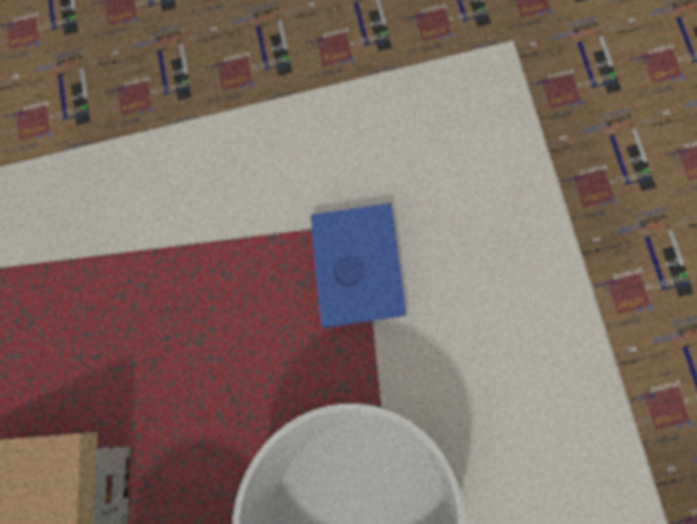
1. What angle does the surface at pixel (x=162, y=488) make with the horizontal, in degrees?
about 0°
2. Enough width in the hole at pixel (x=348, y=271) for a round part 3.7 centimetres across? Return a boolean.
false
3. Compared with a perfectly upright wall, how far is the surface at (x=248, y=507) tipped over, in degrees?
about 5°
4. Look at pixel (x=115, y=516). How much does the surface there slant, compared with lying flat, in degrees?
about 90°
